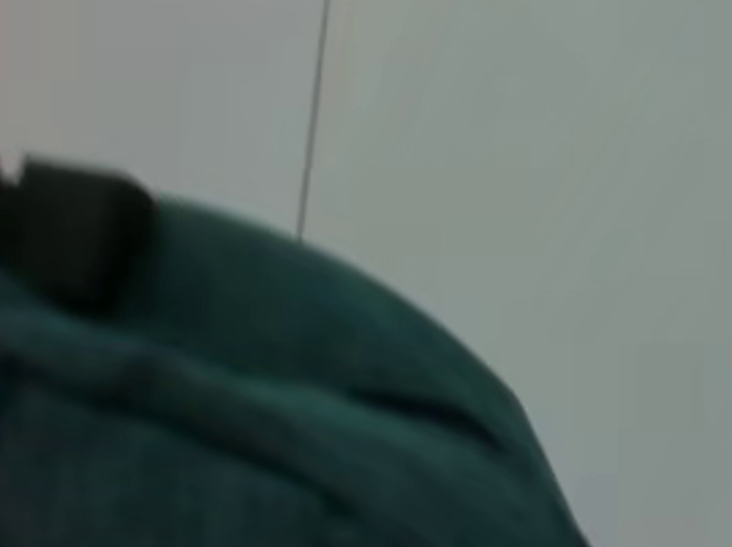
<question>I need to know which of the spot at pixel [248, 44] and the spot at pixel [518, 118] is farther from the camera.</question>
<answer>The spot at pixel [248, 44]</answer>
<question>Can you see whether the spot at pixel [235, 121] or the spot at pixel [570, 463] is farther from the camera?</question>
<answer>The spot at pixel [235, 121]</answer>
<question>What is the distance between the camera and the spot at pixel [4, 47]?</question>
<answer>834 millimetres</answer>
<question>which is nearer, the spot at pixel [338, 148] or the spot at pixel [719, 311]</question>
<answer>The spot at pixel [719, 311]</answer>
